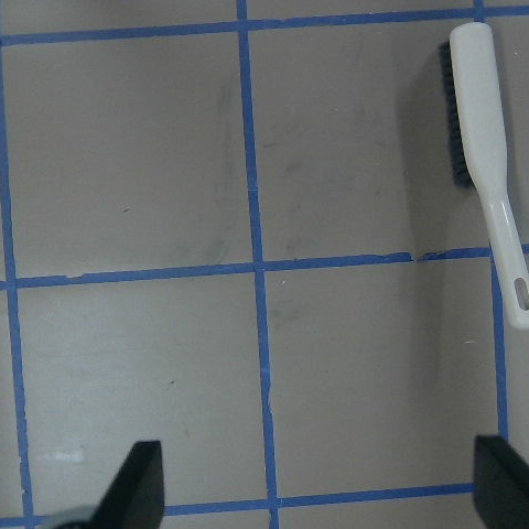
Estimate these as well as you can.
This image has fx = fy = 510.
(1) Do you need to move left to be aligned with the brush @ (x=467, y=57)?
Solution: no
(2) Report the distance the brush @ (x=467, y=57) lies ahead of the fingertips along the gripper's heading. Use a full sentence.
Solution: The axial distance from the jaws to the brush @ (x=467, y=57) is 31.8 centimeters.
